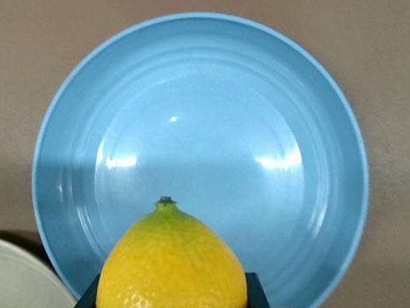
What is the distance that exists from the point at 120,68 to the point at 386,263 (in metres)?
0.21

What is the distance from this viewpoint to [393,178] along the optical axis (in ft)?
0.68

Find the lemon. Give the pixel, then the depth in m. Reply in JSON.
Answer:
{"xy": [171, 292], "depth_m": 0.105}

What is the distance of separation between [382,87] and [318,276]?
0.399 feet

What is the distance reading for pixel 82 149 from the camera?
22.1 cm

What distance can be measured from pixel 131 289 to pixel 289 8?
193 mm

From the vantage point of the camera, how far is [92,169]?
0.22 metres

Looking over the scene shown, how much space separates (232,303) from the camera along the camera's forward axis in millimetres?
112

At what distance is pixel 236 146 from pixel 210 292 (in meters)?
0.12

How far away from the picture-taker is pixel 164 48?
215 mm

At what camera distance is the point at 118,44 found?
0.685ft

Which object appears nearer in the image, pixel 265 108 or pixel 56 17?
pixel 265 108

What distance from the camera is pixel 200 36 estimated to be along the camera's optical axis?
8.18 inches

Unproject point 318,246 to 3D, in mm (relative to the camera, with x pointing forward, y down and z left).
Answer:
(195, 54, -66)

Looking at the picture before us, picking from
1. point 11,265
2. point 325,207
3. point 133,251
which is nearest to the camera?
point 133,251

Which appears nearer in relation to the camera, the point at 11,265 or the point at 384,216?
the point at 384,216

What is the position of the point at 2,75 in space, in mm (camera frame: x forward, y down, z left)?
(242, -58, 148)

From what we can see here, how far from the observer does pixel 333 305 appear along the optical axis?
208mm
